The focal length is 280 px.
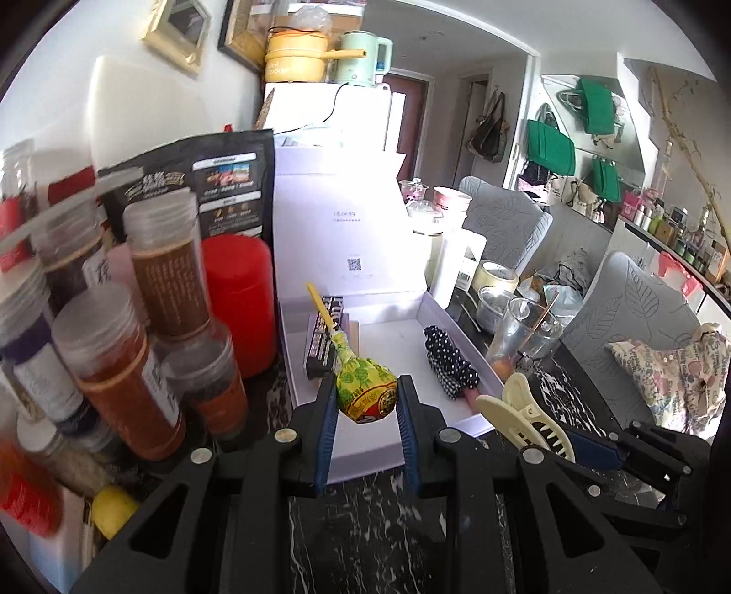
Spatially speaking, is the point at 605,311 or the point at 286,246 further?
the point at 605,311

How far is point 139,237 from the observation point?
0.135 m

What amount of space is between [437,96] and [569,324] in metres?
3.550

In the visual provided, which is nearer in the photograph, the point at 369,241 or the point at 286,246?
the point at 286,246

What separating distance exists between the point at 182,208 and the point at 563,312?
6.274 ft

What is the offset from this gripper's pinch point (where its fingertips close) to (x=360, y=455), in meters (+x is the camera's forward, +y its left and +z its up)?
(0.079, 0.003, -0.085)

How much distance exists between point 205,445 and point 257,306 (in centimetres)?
15.0

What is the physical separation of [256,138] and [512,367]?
45.1cm

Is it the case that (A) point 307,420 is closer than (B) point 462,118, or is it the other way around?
(A) point 307,420

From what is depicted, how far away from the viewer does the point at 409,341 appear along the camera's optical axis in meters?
0.409

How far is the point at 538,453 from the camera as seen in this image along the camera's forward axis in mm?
63

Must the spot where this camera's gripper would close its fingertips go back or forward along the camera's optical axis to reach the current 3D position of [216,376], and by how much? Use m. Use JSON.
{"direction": "forward", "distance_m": 0.072}

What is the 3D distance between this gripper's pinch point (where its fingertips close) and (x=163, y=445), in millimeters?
153

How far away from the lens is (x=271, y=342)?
31.9cm

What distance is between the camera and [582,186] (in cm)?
168.1

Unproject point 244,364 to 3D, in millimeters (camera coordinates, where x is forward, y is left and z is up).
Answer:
(296, 136, -63)

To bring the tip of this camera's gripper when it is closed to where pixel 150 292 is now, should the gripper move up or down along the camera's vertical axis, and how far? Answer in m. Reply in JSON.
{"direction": "up", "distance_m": 0.047}

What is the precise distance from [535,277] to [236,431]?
2.165 meters

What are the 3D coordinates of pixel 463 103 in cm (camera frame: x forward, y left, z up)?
(238.1, -111.1, 231.9)

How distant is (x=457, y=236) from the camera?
453 mm

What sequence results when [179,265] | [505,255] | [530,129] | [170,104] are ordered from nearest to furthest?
[179,265], [170,104], [505,255], [530,129]

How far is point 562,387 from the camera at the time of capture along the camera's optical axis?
1.185 ft

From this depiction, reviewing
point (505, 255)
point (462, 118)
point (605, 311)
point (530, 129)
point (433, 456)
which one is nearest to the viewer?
point (433, 456)

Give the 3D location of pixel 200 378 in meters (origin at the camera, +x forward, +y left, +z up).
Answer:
(0.190, 0.129, -0.054)

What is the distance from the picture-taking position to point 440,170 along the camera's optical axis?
3005mm

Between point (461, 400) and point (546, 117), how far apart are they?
7.071ft

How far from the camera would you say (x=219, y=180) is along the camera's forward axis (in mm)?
290
